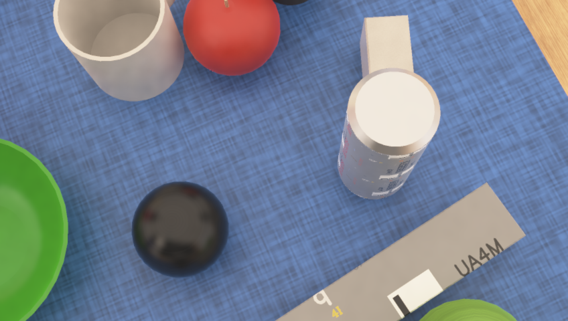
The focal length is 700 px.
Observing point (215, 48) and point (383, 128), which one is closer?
point (383, 128)

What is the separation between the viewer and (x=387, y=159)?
1.325ft

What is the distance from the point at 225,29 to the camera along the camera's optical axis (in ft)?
1.604

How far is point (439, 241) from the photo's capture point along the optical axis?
47.8 centimetres

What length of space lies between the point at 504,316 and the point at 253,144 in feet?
0.713

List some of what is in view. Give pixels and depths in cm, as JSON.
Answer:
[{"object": "ball", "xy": [180, 229], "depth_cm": 45.2}, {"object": "can", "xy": [386, 131], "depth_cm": 39.4}]

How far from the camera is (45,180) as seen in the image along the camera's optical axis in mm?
496

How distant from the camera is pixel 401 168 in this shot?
0.430 meters

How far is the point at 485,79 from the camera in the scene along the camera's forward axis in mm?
542

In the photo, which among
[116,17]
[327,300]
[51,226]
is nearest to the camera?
[327,300]

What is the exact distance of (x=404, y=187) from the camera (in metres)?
0.522

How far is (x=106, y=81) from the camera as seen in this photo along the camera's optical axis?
509 mm

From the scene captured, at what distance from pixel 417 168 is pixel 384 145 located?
5.56 inches

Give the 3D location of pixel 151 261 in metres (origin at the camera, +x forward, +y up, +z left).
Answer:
(0.464, -0.067, 0.088)

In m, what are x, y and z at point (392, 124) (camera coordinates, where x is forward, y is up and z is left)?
(0.395, 0.021, -0.061)

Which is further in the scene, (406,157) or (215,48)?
(215,48)

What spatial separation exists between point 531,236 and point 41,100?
386 mm

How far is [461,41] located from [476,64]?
2.2 centimetres
